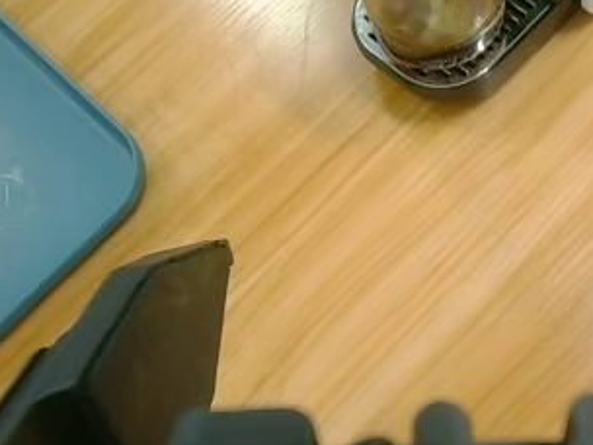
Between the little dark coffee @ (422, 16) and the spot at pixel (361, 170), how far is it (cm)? 7.9 cm.
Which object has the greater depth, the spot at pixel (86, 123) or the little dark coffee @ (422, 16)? The spot at pixel (86, 123).
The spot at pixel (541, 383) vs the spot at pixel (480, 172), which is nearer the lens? The spot at pixel (541, 383).
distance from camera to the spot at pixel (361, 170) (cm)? 29.4 cm.
